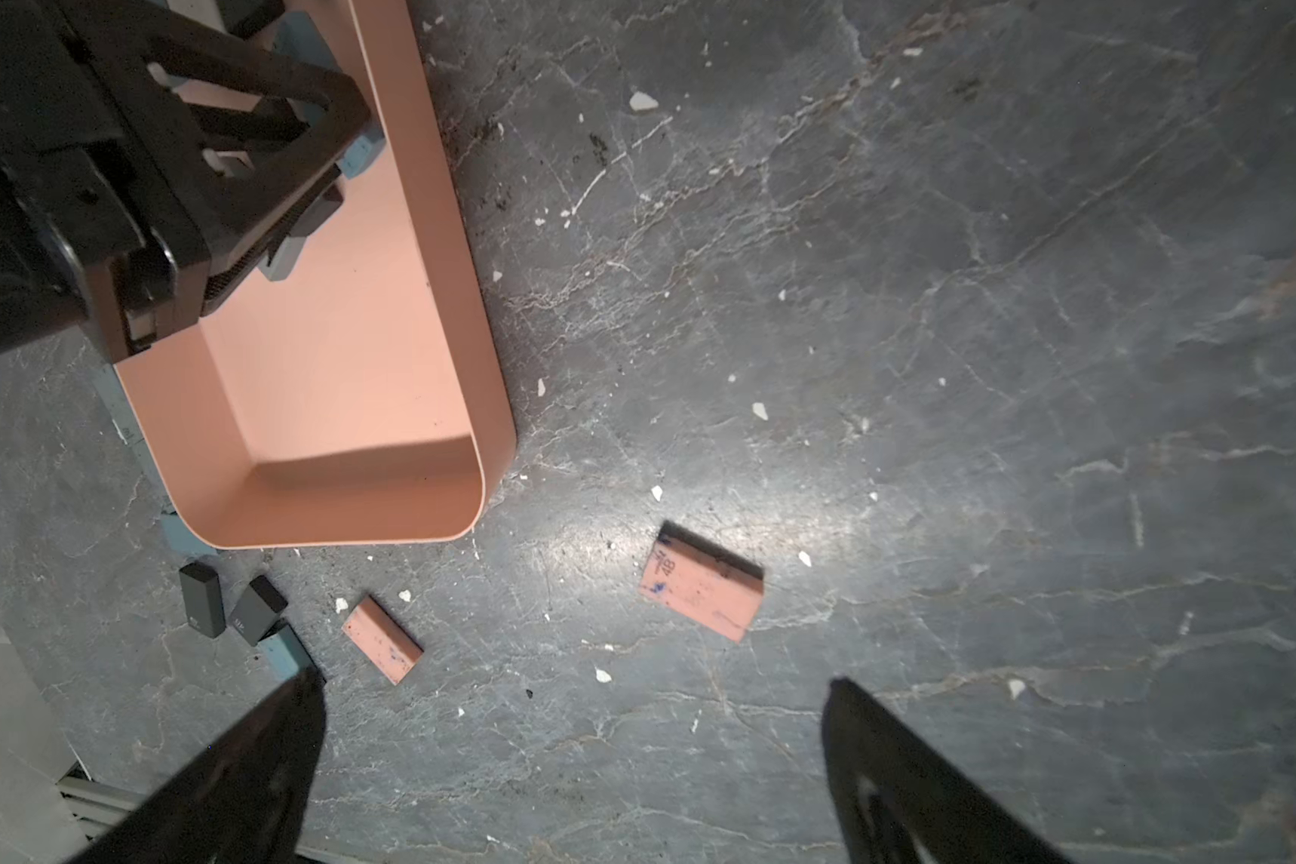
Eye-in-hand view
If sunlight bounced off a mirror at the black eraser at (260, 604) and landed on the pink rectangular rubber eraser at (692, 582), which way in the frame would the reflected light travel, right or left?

right

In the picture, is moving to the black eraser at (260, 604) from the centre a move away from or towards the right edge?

away from

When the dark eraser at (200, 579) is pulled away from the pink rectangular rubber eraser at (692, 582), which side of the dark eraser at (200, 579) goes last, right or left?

right

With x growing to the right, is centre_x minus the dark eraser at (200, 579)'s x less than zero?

no

